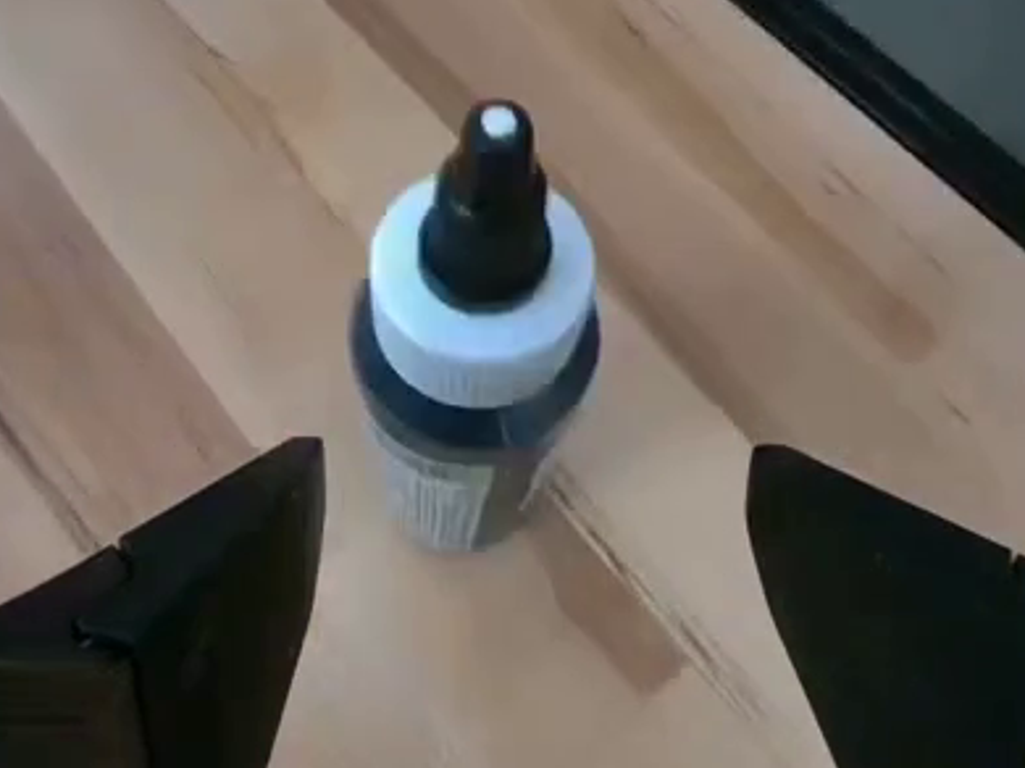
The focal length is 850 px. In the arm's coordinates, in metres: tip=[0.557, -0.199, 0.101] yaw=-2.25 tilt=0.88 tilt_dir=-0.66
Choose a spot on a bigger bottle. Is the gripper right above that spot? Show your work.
Bigger bottle: pixel (474, 335)
Where the gripper would land: (536, 616)
Gap right in the picture ≈ -0.010 m
Gap up in the picture ≈ 0.010 m
Picture right, in the arm's axes = (cos(yaw), sin(yaw)) = (cos(-2.25), sin(-2.25)) = (-0.628, -0.778)
Picture up, in the arm's axes = (-sin(yaw), cos(yaw)) = (0.778, -0.628)
Move = gap right × picture right + gap up × picture up = -0.010 × (-0.628, -0.778) + 0.010 × (0.778, -0.628) = (0.014, 0.002) m
Goal = tip + move = (0.557, -0.199) + (0.014, 0.002) = (0.571, -0.197) m
Distance to move = √(0.014² + 0.002²) = 0.014 m
Lined up (within 0.02 m)? 0.014 < 0.02, so yes
